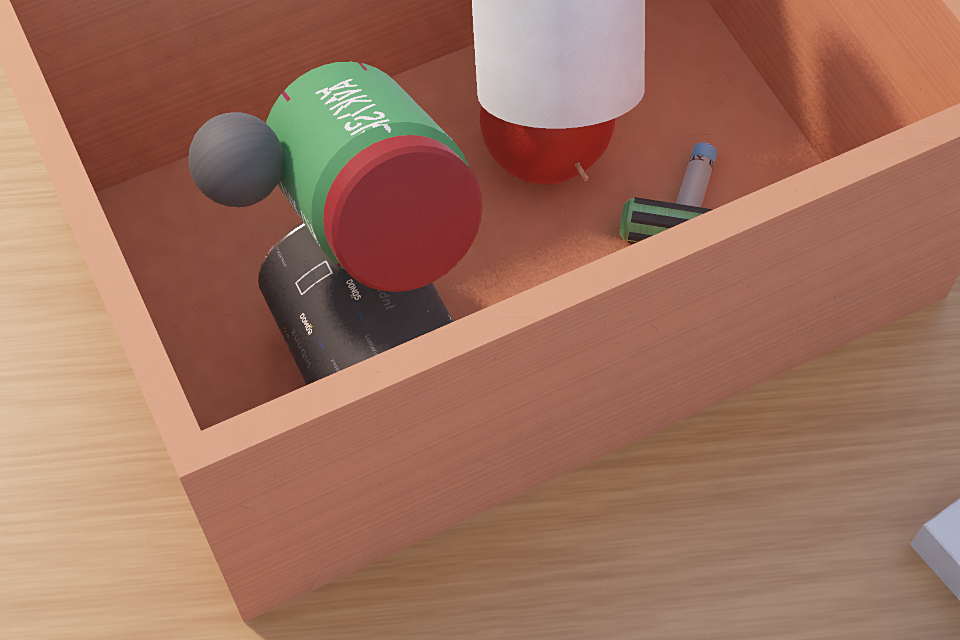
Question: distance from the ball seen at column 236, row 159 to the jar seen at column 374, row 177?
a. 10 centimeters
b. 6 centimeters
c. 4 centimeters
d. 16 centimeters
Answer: b

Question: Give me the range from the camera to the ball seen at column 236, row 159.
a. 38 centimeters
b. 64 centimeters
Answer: b

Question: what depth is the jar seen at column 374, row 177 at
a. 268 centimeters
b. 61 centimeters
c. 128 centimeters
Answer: b

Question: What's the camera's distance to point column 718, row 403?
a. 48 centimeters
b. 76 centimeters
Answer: b

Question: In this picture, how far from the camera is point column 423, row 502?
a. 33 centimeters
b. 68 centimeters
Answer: b

